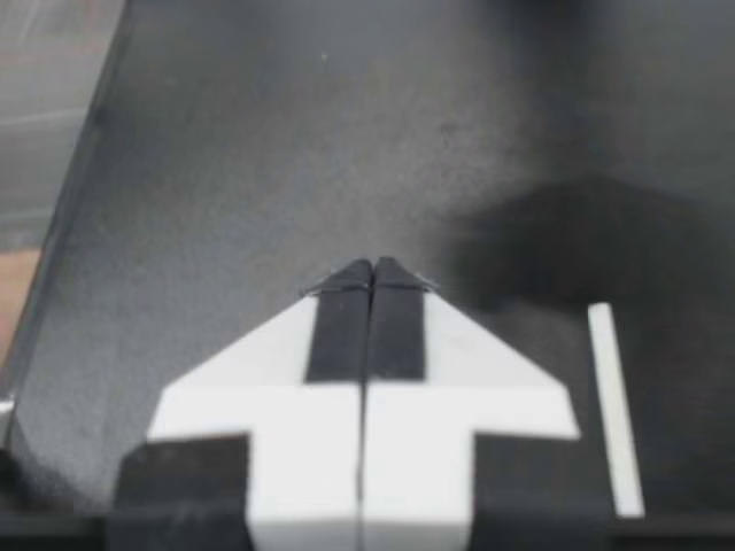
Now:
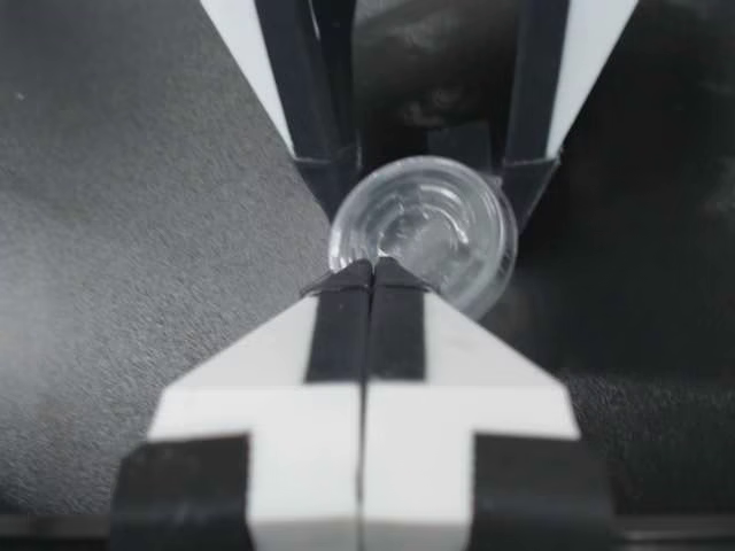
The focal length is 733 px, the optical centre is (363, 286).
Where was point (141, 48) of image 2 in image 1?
[192, 211]
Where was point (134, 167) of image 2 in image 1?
[181, 282]
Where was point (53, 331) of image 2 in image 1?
[117, 376]
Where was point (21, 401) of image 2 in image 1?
[90, 417]
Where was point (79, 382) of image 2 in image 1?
[133, 408]
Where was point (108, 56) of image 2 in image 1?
[169, 212]
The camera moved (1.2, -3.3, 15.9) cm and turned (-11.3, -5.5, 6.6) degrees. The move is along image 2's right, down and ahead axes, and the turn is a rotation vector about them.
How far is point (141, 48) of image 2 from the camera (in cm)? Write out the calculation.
In image 1: (192, 211)
Lens distortion: small
Without the rotation = (192, 211) rotated by (11.3, 5.5, -6.6) degrees = (244, 80)
Shift in x = 244 - 141 = 103 px
Pixels from centre = 244 - 363 = -119 px
Depth = (focal length · move right - pixels from centre · move ahead) / shift = (733 · 1.2 - (-119) · 15.9) / 103 = (879.6 - (-1892.1)) / 103 = 2771.7 / 103 = 26.9 cm
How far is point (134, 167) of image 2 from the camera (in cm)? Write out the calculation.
In image 1: (181, 282)
Lens distortion: small
Without the rotation = (181, 282) rotated by (11.3, 5.5, -6.6) degrees = (244, 154)
Shift in x = 244 - 134 = 110 px
Pixels from centre = 244 - 363 = -119 px
Depth = (focal length · move right - pixels from centre · move ahead) / shift = (733 · 1.2 - (-119) · 15.9) / 110 = (879.6 - (-1892.1)) / 110 = 2771.7 / 110 = 25.2 cm
